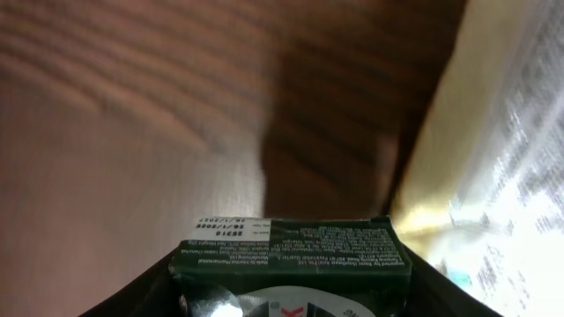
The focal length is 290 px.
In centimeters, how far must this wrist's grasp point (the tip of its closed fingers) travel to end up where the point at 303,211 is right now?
5.3

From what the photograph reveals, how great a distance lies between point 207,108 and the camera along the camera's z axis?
0.141 meters

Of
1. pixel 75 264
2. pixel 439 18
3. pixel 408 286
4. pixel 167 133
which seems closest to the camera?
pixel 408 286

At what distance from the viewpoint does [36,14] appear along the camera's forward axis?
140mm

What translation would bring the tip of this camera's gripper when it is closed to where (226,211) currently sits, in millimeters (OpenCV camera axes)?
(-29, -6, 55)

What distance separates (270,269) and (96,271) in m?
0.149

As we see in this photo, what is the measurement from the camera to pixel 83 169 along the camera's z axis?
15.4 cm

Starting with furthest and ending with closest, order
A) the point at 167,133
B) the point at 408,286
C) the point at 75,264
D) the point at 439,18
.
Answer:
the point at 75,264 → the point at 167,133 → the point at 439,18 → the point at 408,286

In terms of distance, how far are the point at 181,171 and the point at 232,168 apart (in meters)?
0.027

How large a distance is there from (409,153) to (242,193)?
84 millimetres

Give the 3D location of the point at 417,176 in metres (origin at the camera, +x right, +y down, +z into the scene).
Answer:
(0.059, 0.008, 0.126)

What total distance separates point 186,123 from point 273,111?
45 millimetres

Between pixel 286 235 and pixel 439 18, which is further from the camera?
pixel 439 18

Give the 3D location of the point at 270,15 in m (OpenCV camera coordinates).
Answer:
(-0.006, -0.066, 0.130)

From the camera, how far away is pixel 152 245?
15.9cm

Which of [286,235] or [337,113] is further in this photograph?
[337,113]

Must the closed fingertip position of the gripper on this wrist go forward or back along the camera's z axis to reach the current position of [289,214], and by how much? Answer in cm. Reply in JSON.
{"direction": "forward", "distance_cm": 5.3}

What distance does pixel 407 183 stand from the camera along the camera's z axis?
5.14 inches

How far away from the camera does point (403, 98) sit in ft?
0.431

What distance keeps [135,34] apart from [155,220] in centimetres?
9.6

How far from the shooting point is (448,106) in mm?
116

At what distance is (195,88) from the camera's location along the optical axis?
0.458ft

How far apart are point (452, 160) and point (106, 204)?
0.172 metres

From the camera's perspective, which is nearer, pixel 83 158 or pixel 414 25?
pixel 414 25

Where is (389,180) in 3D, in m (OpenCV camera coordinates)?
(0.051, 0.011, 0.139)

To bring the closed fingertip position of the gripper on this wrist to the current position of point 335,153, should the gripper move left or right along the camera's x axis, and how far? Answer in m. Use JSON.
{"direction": "right", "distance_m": 0.026}

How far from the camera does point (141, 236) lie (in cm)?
15.8
